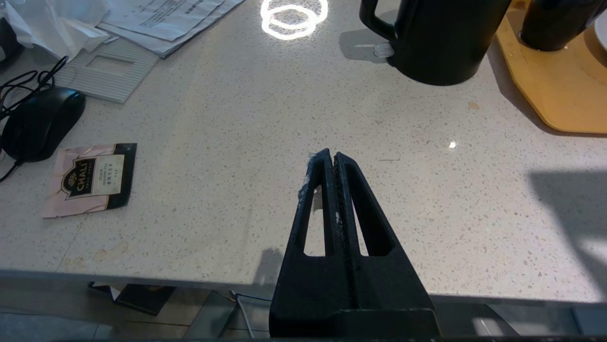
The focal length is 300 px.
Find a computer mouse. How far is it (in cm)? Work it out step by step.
Pixel: (41, 121)
Edges: (13, 157), (65, 88)
Apparent size = sqrt((65 - 13)**2 + (157 - 88)**2) = 86 px
True size ~ 10.9 cm
Distance = focal length * true size / apparent size = 300 * 10.9 / 86 = 38.0 cm
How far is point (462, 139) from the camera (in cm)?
37.4
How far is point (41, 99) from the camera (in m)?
0.388
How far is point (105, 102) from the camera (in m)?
0.425
